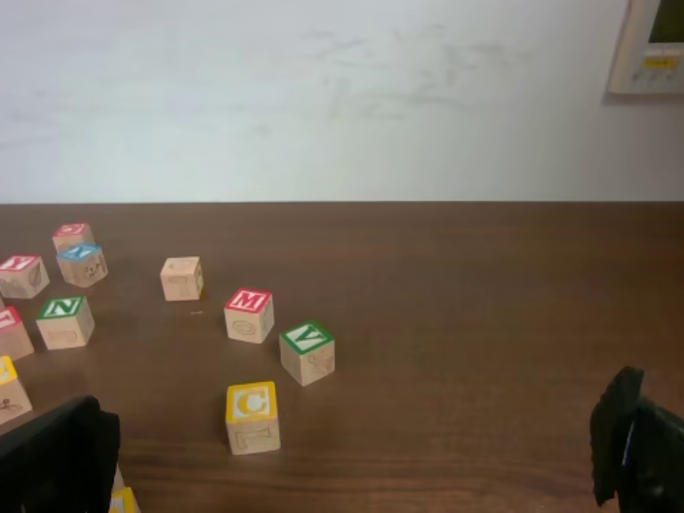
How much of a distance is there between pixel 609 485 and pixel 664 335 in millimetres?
371

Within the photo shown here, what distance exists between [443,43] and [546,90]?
0.459 ft

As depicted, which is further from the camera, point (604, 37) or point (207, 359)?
point (604, 37)

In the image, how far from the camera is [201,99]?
1.829ft

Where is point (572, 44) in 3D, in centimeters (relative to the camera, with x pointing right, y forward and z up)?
(26.5, 53.4, 24.4)

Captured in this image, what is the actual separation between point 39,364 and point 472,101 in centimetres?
52.5

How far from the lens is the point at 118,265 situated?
19.07 inches

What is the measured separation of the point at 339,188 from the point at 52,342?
1.245 feet

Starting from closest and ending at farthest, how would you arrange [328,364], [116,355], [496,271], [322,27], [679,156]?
[328,364], [116,355], [496,271], [322,27], [679,156]

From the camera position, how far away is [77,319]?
14.29 inches

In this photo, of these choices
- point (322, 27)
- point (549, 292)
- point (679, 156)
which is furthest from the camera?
point (679, 156)

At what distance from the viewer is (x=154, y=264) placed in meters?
0.49

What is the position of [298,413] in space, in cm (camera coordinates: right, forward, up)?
(-3.0, 31.4, -10.7)

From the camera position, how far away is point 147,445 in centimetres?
29.1

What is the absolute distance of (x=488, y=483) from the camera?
0.27m

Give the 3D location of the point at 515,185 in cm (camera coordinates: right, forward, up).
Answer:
(23.1, 62.1, 9.4)

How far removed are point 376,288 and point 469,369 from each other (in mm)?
127

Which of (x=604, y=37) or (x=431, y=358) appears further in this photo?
(x=604, y=37)

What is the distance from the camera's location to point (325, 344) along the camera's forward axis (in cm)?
33.2

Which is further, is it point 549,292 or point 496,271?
point 496,271

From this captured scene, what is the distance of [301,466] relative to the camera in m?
0.28

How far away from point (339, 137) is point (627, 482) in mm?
539

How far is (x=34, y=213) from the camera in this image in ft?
1.96
